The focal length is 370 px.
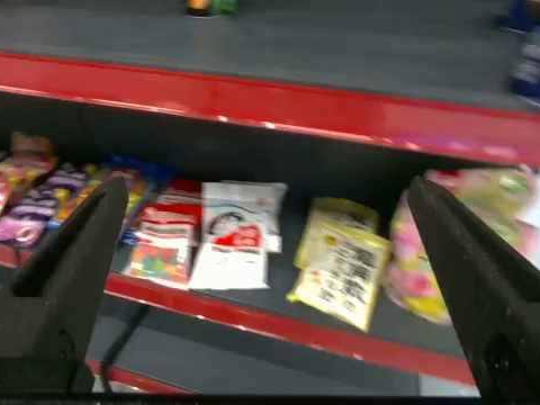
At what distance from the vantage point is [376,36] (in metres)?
0.42

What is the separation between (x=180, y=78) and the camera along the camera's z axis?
344mm

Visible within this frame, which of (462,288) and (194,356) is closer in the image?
(462,288)

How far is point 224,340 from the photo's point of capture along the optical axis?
1.00 metres

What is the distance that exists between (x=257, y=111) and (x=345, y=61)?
10.5 centimetres

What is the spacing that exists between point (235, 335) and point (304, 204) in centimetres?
44.1

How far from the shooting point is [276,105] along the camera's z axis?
1.101ft

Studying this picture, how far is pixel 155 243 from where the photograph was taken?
27.07 inches

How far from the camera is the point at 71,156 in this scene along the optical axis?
0.92 m

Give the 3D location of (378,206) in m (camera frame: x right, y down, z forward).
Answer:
(0.229, 0.009, 0.808)

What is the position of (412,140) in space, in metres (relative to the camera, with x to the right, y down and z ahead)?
(0.121, -0.053, 0.329)

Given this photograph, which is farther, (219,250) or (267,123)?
(219,250)

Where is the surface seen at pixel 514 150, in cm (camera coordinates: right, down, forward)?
(20.0, -4.3, 32.1)

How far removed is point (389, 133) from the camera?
0.33m

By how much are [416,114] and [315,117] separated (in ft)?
0.27

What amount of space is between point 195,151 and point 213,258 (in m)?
0.27

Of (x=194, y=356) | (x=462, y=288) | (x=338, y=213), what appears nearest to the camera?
(x=462, y=288)

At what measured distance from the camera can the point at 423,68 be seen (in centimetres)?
36.1

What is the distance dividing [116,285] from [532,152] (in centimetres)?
63.7

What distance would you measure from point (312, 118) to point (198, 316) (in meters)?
0.46

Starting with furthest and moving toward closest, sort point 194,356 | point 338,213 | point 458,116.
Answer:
point 194,356 > point 338,213 > point 458,116

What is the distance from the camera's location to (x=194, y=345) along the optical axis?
98.3 cm

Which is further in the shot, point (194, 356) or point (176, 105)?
point (194, 356)
